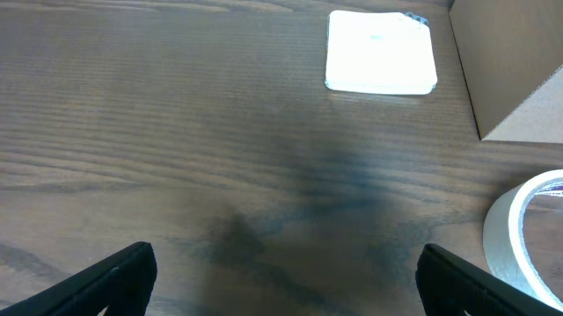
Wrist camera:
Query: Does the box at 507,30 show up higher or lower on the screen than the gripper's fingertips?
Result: higher
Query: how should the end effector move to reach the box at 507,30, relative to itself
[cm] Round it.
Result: right: 14 cm, up: 7 cm, forward: 13 cm
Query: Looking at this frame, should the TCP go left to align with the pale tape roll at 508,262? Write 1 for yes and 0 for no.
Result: 0
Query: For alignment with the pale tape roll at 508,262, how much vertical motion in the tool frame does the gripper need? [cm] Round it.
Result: down: 4 cm
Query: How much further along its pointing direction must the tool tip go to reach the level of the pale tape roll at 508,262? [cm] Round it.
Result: roughly 3 cm
